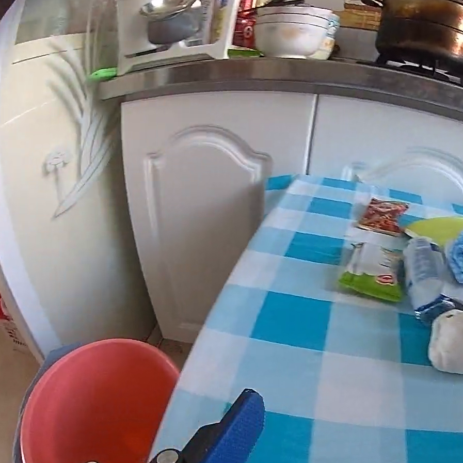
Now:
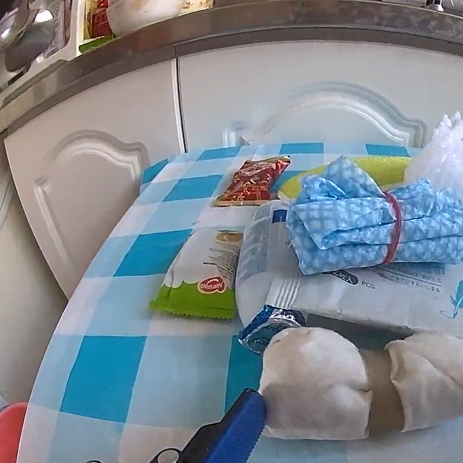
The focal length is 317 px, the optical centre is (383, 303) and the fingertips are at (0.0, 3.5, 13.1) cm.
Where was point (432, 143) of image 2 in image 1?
out of view
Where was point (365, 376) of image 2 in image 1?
out of view
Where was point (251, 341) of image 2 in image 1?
[423, 314]
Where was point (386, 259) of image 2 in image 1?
out of view
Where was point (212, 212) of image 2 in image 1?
[356, 231]
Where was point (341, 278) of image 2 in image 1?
out of view
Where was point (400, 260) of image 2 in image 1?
out of view
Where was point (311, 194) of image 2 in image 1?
out of view
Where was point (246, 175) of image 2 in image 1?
[380, 210]
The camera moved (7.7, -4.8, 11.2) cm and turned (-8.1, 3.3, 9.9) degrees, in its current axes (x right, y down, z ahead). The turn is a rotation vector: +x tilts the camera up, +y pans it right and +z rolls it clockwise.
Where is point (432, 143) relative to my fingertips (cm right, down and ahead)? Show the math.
In image 1: out of view, so can't triangulate
Estimated depth ≈ 17.9 cm
Right of the camera ≈ 3.1 cm
Down from the camera ≈ -10.0 cm
From the fingertips = (right, down, depth) - fingertips = (3.1, -10.0, 17.9) - (0.0, 3.5, 13.1) = (3.1, -13.5, 4.8) cm
If I closed now, would that point be between the fingertips? no
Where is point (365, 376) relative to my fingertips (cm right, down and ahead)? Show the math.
In image 1: out of view, so can't triangulate
Estimated depth ≈ 11.8 cm
Right of the camera = (x - centre x) * depth / focal length = (365 - 383) * 11.8 / 317 = -0.7 cm
Down from the camera = (y - centre y) * depth / focal length = (376 - 303) * 11.8 / 317 = 2.7 cm
From the fingertips = (right, down, depth) - fingertips = (-0.7, 2.7, 11.8) - (0.0, 3.5, 13.1) = (-0.7, -0.8, -1.3) cm
If I closed now, would that point be between the fingertips? maybe
